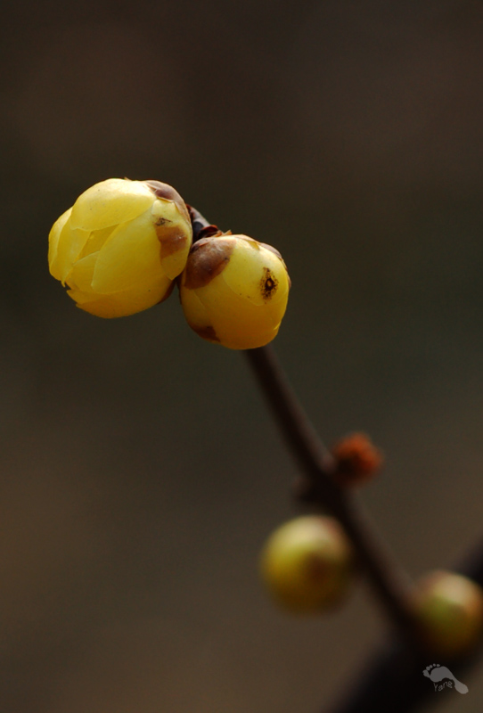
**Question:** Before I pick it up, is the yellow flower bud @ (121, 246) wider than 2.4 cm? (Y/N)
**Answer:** N

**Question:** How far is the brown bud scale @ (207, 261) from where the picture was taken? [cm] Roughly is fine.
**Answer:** approximately 7 cm

